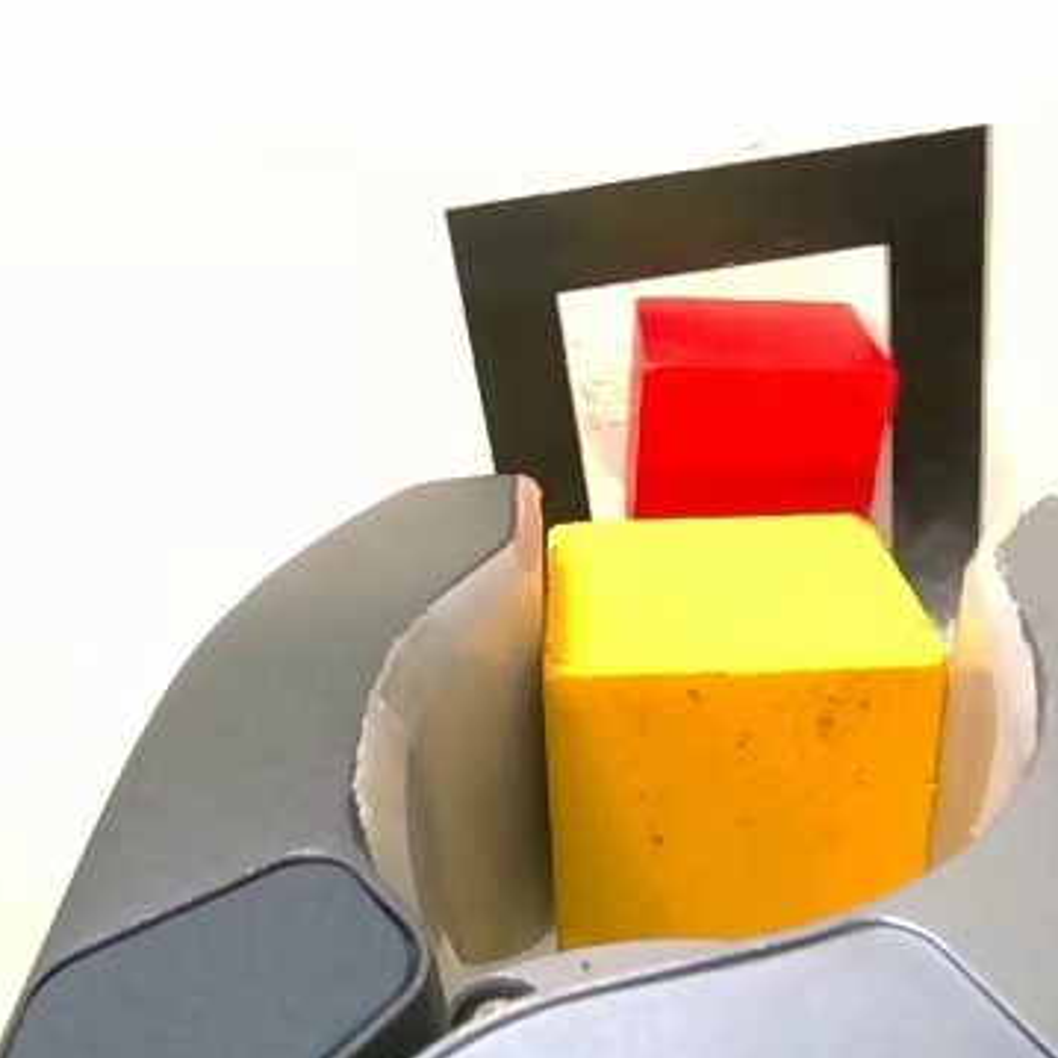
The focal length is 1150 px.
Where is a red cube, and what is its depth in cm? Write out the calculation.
Location: (758, 396)
Edge pixels: (636, 407), (892, 415)
Size in pixels = √((892 − 636)² + (415 − 407)²) = 256 px
Real size ≈ 4.2 cm
Distance = focal length × real size / size in pixels = 1150 × 4.2 / 256 = 18.9 cm
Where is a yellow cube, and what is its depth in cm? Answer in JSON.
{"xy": [705, 750], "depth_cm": 11.1}
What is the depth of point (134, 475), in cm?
24.2
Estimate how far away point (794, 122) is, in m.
0.202
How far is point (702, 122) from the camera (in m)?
0.203
